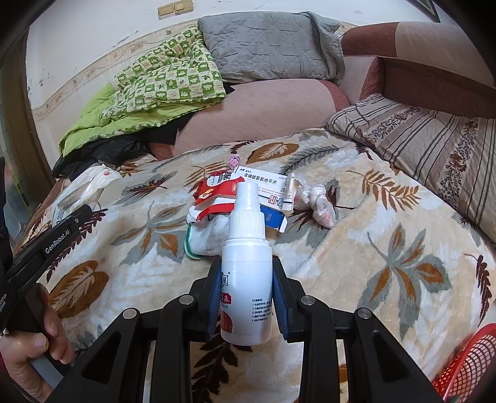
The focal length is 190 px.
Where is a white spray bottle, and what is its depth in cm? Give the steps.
Position in the image: (246, 273)
Edges: (221, 262), (272, 263)
Size in the image = √((272 − 221)² + (263 − 262)²) = 51 px
Physical size ≈ 2.8 cm
Distance from the camera = focal length × physical size ÷ size in the image = 190 × 2.8 ÷ 51 = 10.4 cm
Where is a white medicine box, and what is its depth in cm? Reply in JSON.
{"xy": [263, 186], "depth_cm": 27.5}
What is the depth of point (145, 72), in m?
0.553
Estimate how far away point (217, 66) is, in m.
0.534
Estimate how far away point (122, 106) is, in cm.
51.3
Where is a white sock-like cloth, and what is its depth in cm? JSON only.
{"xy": [210, 234], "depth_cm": 21.2}
